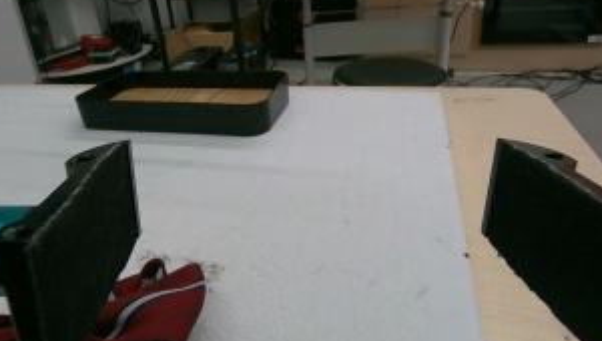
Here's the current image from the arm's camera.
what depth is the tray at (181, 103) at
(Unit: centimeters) 36.8 cm.
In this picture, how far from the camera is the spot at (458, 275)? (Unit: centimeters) 22.1 cm.
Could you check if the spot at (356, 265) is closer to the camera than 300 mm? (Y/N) Y.
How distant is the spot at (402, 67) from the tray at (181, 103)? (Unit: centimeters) 101.0 cm.
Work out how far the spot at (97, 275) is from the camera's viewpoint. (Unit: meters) 0.080 m.
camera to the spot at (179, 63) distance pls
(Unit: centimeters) 172.7 cm.
